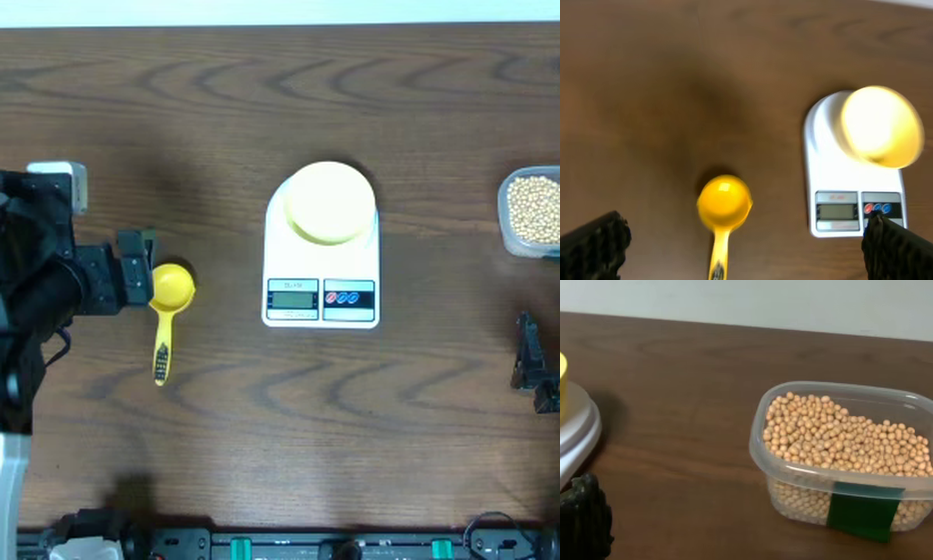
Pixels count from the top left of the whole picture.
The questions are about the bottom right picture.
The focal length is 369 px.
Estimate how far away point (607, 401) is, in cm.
41.9
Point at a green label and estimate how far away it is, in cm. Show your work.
Pixel: (864, 511)
Endpoints: (829, 499), (893, 516)
Size in the image = √((893 − 829)² + (516 − 499)²) = 66 px
Physical size ≈ 4.7 cm
Depth = focal length × physical size ÷ size in the image = 369 × 4.7 ÷ 66 = 26.3 cm
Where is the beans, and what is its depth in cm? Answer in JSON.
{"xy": [848, 434], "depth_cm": 29.9}
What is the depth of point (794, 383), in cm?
32.6
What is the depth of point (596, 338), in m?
0.562
